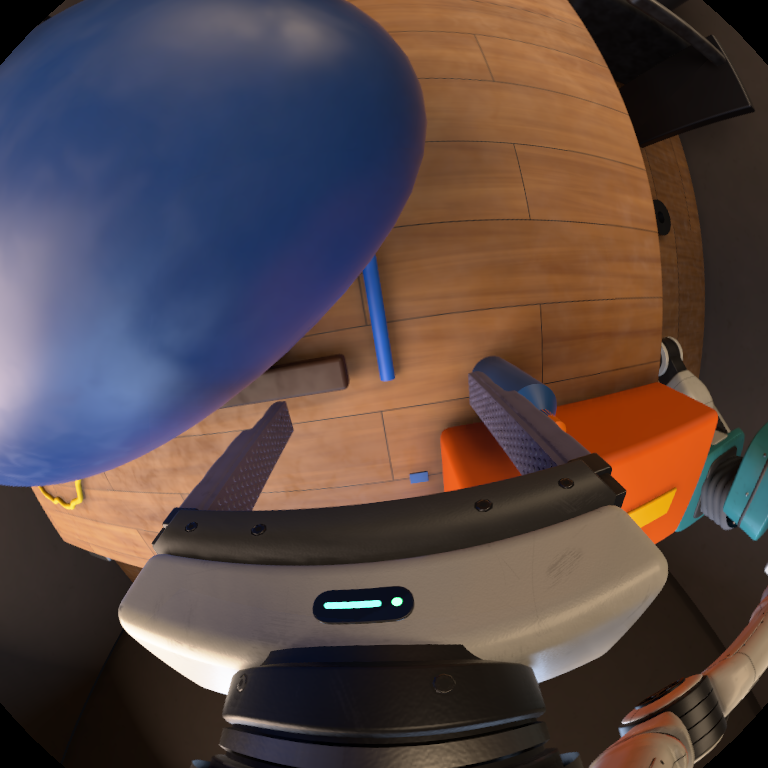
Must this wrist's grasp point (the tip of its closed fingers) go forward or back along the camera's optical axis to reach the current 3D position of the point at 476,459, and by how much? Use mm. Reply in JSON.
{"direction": "forward", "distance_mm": 65}

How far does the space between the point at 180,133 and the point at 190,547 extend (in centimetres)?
11.1

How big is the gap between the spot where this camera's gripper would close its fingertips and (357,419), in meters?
0.147

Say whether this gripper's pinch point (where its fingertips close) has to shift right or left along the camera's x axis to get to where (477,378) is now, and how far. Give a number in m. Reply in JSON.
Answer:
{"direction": "right", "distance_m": 0.065}

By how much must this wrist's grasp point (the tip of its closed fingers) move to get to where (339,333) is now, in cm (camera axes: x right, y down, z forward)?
(-4.4, -6.8, 11.1)

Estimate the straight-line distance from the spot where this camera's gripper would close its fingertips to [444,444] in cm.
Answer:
14.7

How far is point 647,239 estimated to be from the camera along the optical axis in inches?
10.92

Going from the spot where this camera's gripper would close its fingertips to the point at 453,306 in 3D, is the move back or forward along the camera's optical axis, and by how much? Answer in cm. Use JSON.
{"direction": "forward", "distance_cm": 10.4}

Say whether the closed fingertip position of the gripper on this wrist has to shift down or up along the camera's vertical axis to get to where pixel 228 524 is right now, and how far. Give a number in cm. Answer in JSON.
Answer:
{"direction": "down", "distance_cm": 2.7}

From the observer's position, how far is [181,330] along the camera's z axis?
0.287 feet

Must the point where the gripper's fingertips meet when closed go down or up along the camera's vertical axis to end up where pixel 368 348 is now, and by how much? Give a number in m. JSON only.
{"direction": "up", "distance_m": 0.052}

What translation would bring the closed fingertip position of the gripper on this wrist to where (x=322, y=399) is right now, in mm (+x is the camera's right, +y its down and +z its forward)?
(-67, 5, 133)

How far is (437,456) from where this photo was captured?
0.368 m

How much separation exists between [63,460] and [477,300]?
38.0 centimetres

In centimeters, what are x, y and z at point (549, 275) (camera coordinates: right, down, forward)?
(19.4, -12.7, 30.0)

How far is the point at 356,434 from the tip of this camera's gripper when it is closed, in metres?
0.158

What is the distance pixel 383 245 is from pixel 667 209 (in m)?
1.697

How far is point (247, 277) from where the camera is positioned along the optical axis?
0.295 feet

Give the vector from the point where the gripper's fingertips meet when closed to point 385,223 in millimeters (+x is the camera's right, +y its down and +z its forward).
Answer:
(5, -87, -83)

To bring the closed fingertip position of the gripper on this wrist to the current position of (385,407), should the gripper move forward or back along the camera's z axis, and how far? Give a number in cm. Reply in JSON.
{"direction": "forward", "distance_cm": 13.8}
